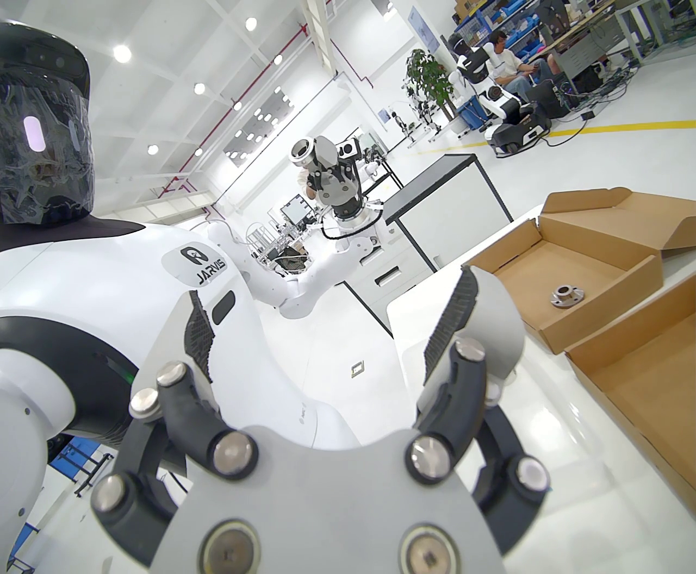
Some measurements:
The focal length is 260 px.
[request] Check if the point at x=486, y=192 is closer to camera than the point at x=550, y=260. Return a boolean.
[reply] False
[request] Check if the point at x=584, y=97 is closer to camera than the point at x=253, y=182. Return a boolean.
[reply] True
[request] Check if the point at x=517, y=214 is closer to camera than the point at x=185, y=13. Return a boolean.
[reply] True
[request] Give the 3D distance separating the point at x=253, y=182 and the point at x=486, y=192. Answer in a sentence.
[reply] It comes to 566 centimetres.
